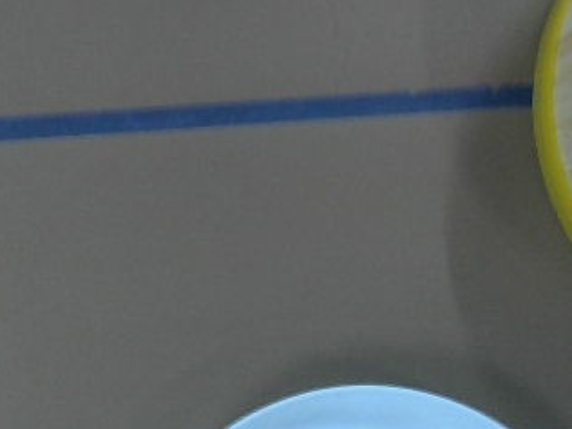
The distance from the camera to point (294,399) is 0.311 meters.
In the real scene, point (312,143) and point (350,120) are separated by 0.018 meters, point to point.
The z-distance from the camera to point (498,49) is 0.357 meters.
Seen from the camera, point (312,143) lies at a depth of 0.345 meters.
